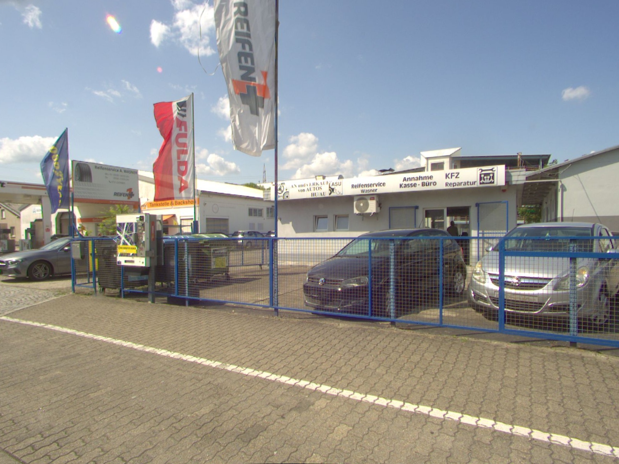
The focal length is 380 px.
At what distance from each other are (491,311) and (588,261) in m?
1.58

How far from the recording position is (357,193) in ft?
48.5

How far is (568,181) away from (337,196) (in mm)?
22180

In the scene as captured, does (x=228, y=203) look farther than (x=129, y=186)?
Yes

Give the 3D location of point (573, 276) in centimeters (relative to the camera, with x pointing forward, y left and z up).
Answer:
(469, -313, -52)

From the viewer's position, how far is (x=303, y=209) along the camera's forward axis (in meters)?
16.7

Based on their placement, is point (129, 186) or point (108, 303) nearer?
point (108, 303)

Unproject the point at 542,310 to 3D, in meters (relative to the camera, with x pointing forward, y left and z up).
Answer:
(5.13, -3.04, -0.99)

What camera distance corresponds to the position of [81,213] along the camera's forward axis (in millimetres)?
37635

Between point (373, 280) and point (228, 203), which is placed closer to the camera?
point (373, 280)

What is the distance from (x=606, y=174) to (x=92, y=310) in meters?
32.6

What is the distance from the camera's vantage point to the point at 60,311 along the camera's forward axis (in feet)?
22.6

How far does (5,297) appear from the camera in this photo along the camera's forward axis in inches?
334

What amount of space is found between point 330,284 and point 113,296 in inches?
230

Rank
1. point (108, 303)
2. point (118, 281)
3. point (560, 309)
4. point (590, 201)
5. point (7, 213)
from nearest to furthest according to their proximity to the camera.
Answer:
point (560, 309), point (108, 303), point (118, 281), point (590, 201), point (7, 213)

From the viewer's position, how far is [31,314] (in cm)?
676

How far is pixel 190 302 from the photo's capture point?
743 cm

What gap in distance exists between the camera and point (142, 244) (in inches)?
292

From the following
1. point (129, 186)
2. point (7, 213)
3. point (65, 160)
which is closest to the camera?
point (129, 186)

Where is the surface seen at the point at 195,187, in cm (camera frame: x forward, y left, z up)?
(1294, 395, 148)

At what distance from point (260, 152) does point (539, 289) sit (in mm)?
4604

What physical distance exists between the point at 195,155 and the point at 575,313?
11.4 meters

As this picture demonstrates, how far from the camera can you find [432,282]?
16.5 feet
